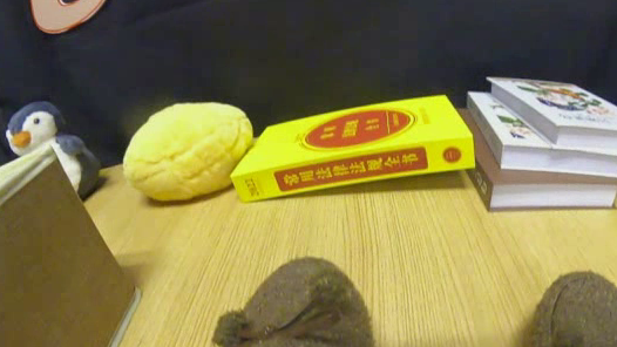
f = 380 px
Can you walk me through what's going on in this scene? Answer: A light wood-grain table holds a penguin plush, a fuzzy yellow plush, a bright yellow book with red panels and a stack of books on the right. Two dark, fuzzy shapes poke in at the bottom, and part of a brown, book-like object shows at the left. A dark cloth hangs behind everything.
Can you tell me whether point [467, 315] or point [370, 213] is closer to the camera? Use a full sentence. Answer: Of point [467, 315] and point [370, 213], the shallower in depth is point [467, 315].
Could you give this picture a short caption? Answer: Plush toys and thick books sit on a wooden table against a dark backdrop.
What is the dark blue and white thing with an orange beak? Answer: A penguin plush toy.
